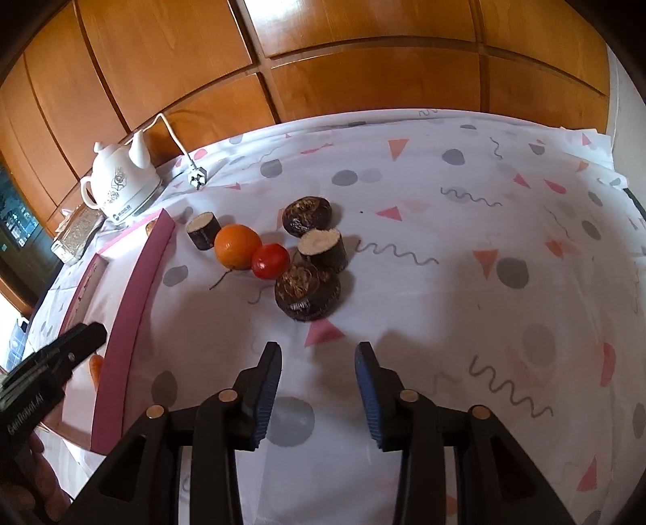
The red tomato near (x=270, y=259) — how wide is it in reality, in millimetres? 30 mm
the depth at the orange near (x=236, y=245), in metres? 0.189 m
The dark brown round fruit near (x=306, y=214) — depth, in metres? 0.208 m
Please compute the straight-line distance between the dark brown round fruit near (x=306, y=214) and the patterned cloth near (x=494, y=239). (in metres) 0.166 m
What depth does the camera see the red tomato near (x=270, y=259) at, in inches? 7.3 in
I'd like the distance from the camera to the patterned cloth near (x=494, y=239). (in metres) 0.170 m
